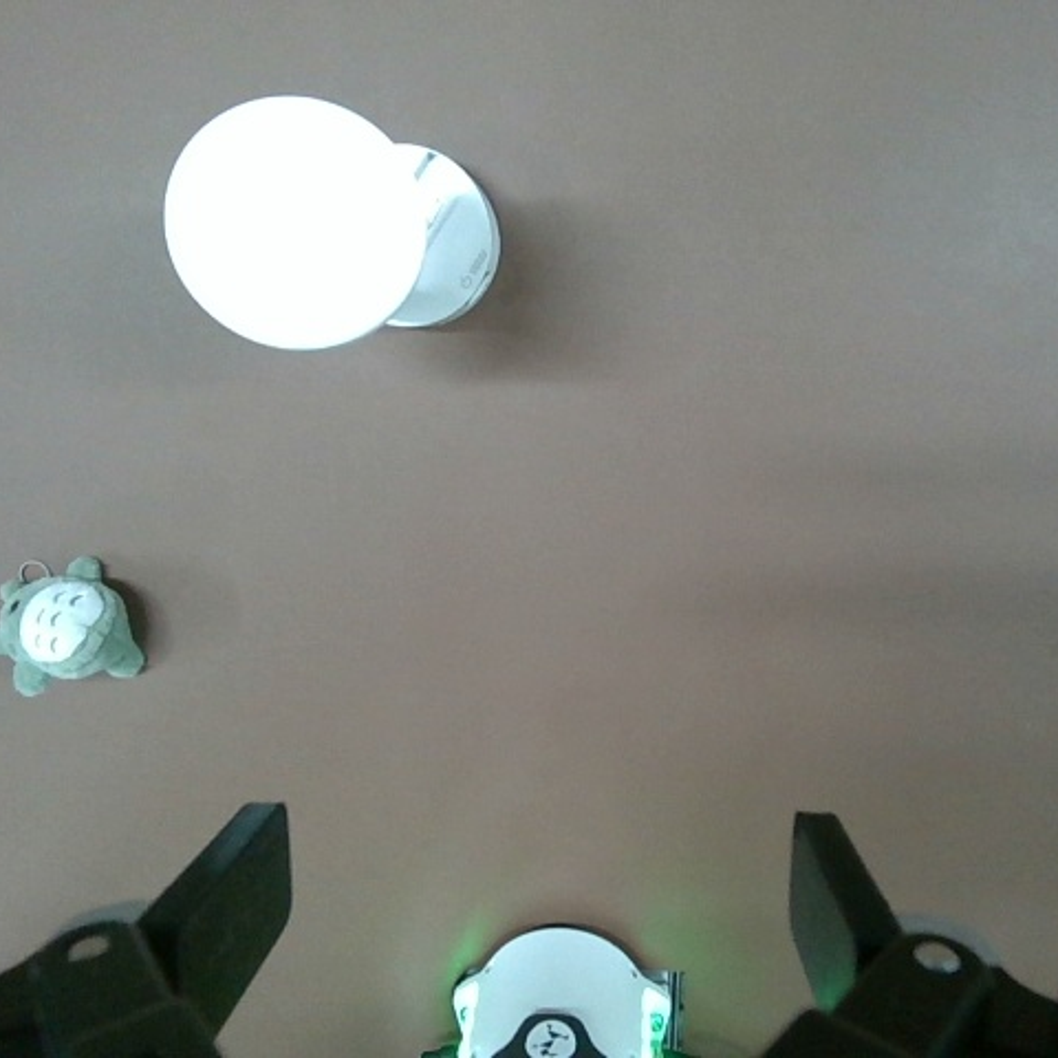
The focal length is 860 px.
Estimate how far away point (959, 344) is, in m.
0.607
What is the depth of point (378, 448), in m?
0.639
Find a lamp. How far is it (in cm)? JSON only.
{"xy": [316, 232], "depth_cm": 39.2}
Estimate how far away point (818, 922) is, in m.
0.132
